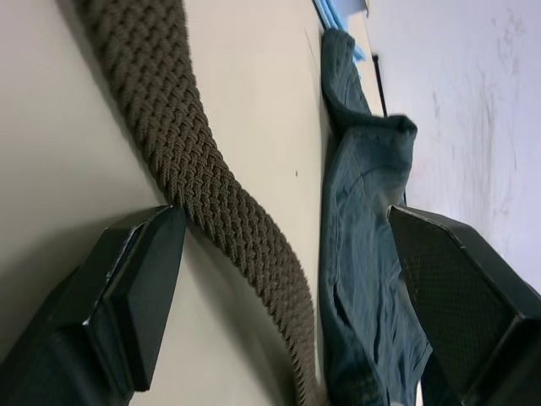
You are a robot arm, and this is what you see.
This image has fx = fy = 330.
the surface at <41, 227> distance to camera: 7.0 cm.
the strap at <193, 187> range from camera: 9.6 cm.
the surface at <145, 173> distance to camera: 9.1 cm.
